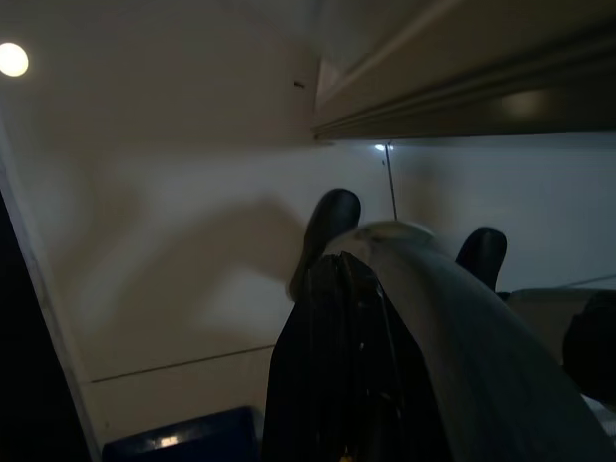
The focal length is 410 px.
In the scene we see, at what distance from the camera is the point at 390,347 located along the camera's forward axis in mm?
72

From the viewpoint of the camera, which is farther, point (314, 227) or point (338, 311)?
point (314, 227)

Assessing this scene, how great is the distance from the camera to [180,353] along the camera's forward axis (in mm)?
670

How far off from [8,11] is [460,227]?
2.396ft

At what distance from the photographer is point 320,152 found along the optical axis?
2.056 feet

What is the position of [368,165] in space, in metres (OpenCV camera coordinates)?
(0.096, -0.104, 0.637)

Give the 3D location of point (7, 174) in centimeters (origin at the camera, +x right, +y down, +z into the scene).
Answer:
(-43.2, -8.2, 58.2)

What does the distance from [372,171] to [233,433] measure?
510 mm

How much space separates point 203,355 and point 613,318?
56.5 cm

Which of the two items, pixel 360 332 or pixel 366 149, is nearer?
pixel 360 332

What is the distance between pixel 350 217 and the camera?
63.4 cm

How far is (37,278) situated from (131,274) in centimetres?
13.7

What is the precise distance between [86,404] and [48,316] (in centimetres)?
16.1

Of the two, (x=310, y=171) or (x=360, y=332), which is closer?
(x=360, y=332)

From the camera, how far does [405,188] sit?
25.56 inches

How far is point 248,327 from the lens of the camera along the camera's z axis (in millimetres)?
668

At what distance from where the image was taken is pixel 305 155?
62.5 cm

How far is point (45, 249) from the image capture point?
0.609 m

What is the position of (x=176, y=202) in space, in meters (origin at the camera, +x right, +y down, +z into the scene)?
(-0.201, -0.044, 0.619)

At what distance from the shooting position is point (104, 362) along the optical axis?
65.5 cm

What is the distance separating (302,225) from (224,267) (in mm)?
142
